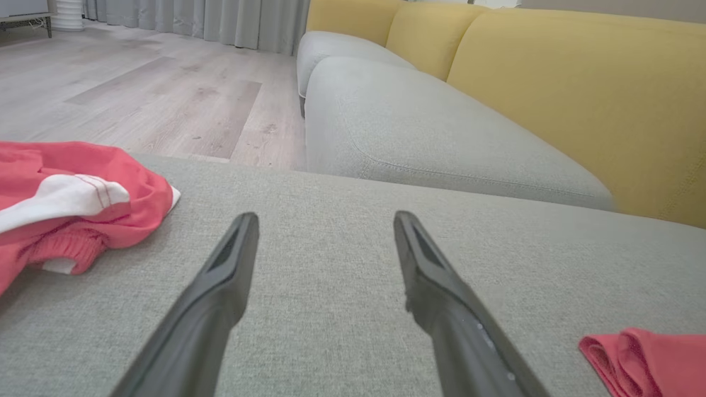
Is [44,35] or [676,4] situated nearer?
[676,4]

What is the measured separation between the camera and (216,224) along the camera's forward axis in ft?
0.846

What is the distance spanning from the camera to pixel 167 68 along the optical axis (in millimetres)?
2045

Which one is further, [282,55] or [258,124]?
[282,55]

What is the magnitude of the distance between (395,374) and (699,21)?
4.247ft

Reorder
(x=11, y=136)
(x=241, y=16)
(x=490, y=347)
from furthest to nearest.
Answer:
1. (x=241, y=16)
2. (x=11, y=136)
3. (x=490, y=347)

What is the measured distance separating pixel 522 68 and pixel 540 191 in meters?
0.647

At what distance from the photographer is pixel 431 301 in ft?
0.269

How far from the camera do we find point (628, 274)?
32.7 cm

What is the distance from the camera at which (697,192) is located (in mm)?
657

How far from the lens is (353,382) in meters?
0.174

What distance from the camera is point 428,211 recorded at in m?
0.358

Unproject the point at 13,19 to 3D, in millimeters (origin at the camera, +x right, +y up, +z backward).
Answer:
(-1974, 1051, -1766)

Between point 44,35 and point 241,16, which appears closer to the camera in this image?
point 44,35

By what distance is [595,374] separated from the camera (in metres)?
0.213

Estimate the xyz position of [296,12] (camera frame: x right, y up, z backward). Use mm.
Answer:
(-546, 1801, -3274)

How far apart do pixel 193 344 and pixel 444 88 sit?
123.1cm

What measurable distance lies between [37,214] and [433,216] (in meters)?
0.306

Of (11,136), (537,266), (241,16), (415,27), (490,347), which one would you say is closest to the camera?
(490,347)

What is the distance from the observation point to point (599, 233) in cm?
40.5

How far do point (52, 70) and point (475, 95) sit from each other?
6.545 ft

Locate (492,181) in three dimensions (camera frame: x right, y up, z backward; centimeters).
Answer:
(24.1, 3.0, -62.2)

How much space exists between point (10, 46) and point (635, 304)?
2.854m
